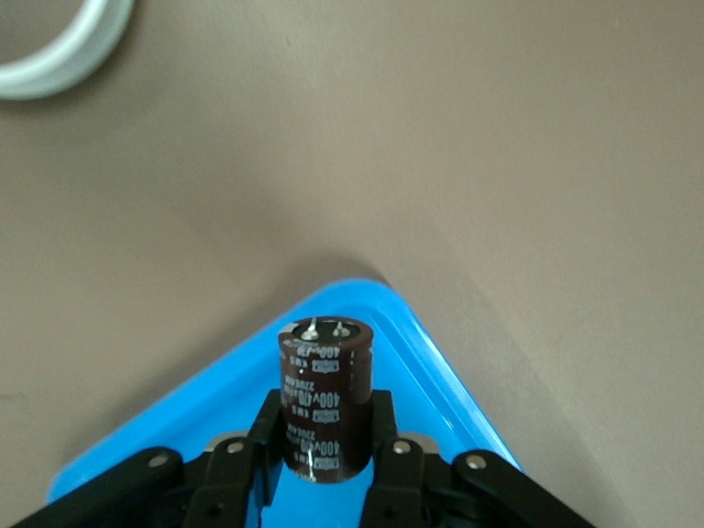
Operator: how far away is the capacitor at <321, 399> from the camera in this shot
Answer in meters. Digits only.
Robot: 0.124
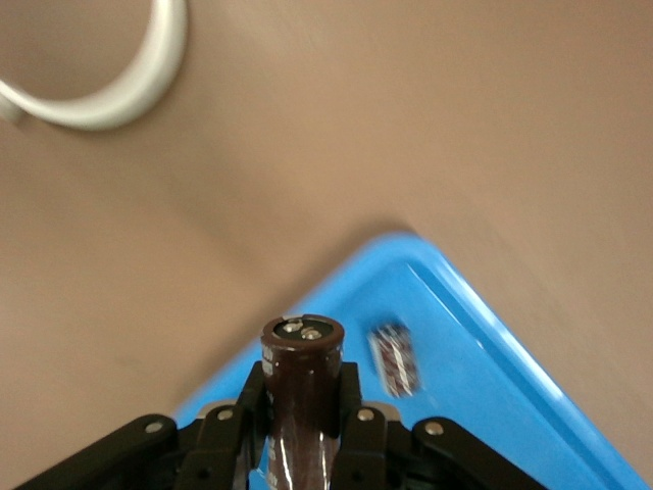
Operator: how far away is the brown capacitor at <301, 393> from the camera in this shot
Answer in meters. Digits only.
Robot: 0.131
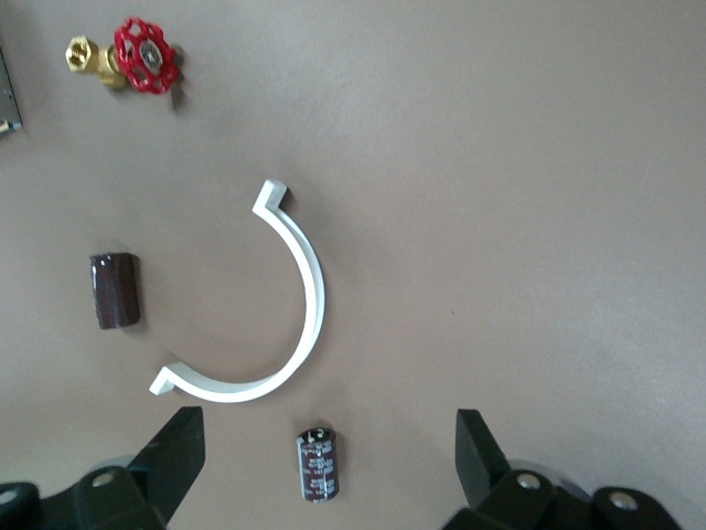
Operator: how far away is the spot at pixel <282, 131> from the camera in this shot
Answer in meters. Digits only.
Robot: 0.327
